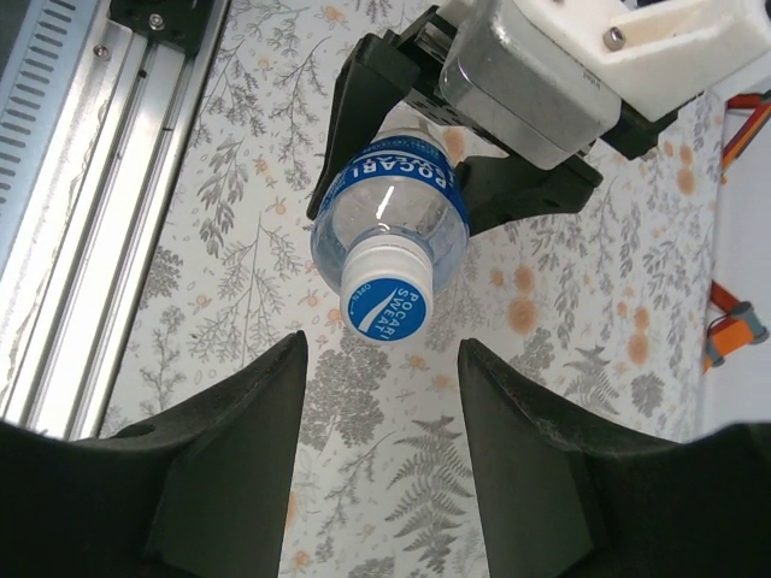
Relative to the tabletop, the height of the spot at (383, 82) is 28.5 cm.
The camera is 42.9 cm above the tabletop.
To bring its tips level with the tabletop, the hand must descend 29.2 cm.
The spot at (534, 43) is 34.9 cm above the tabletop.
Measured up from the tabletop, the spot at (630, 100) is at 35.1 cm.
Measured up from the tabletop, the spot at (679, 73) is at 36.2 cm.
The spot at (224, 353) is 0.0 cm above the tabletop.
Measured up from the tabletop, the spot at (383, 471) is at 0.0 cm.
